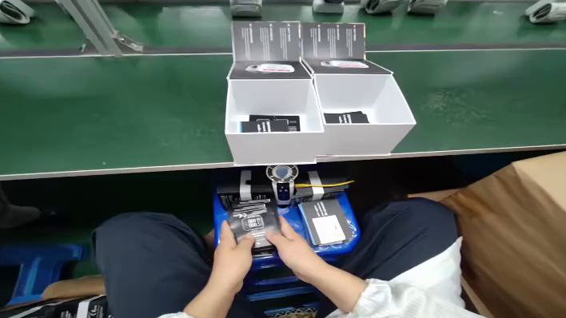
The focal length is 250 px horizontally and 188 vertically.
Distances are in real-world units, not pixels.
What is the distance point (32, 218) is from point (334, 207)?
1.125 metres

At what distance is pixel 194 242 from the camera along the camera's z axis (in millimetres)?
411

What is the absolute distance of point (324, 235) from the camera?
1.453 ft

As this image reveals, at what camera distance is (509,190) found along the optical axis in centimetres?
34.0

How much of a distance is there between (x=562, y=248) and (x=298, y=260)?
329mm

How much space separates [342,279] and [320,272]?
31 millimetres

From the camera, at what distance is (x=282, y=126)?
0.400 metres

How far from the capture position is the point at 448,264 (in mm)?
349

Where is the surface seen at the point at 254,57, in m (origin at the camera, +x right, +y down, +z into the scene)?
(-0.049, -0.227, 0.456)

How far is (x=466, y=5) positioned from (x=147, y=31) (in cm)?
118.6

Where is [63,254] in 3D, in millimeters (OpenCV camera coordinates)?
(-781, 450, 834)

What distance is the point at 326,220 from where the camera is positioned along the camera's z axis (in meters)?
0.463

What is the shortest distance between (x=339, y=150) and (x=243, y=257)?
24.8cm

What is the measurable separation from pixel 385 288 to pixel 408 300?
0.029m

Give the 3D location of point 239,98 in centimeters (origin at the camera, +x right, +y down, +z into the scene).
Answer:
(-6.4, -11.5, 38.2)

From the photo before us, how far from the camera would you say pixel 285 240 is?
366mm

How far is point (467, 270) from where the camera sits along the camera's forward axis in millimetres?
440

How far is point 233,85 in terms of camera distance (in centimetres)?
35.6
